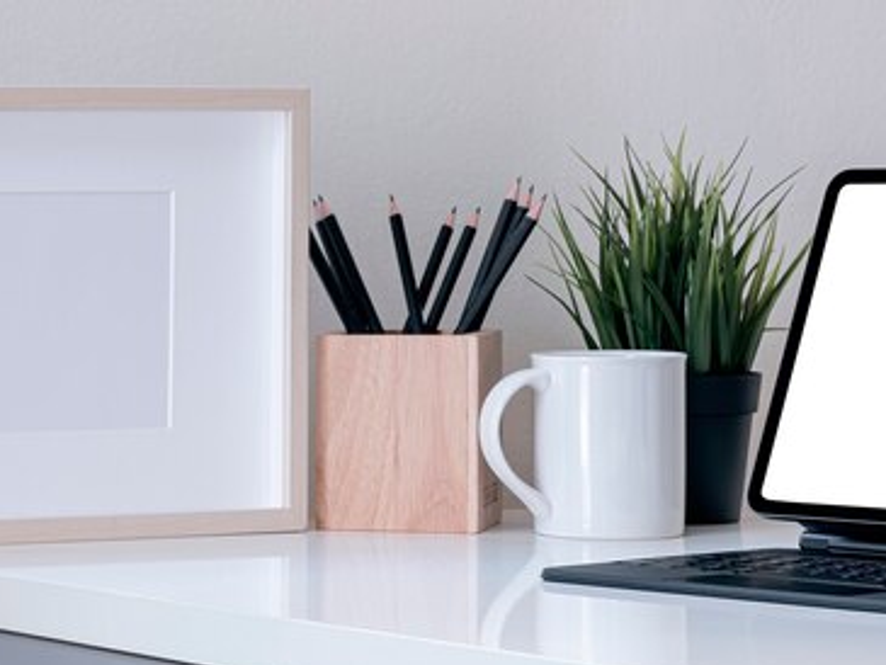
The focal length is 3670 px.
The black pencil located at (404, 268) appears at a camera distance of 1.983 metres.
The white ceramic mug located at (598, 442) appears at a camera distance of 1.894 metres.
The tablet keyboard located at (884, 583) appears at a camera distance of 1.630 metres.
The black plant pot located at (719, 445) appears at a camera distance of 1.965 metres.
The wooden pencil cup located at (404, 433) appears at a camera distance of 1.944 metres.
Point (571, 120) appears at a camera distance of 2.186 metres.
